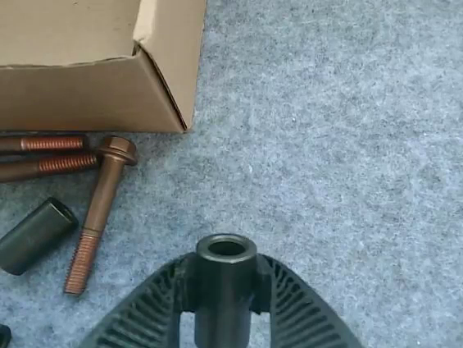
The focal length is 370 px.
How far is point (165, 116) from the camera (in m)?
0.17
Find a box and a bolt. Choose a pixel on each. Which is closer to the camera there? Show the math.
Box: at (88, 65), depth ≈ 13.1 cm
Bolt: at (119, 151), depth ≈ 17.3 cm
Depths: 13.1 < 17.3
Closer: box
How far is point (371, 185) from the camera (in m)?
0.17
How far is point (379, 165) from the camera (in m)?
0.18
